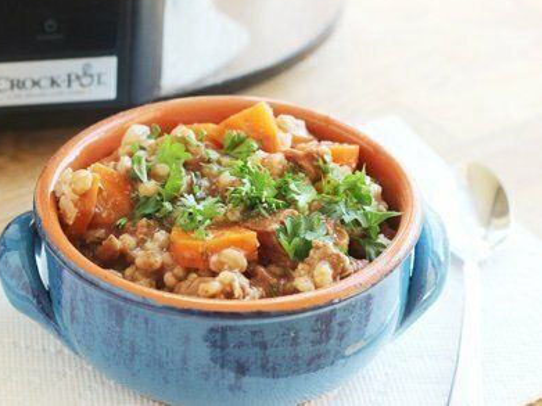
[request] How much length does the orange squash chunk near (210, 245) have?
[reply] 1.2 inches
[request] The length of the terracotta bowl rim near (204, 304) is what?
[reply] 5.1 inches
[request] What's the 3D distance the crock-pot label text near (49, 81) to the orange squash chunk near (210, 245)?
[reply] 7.2 inches
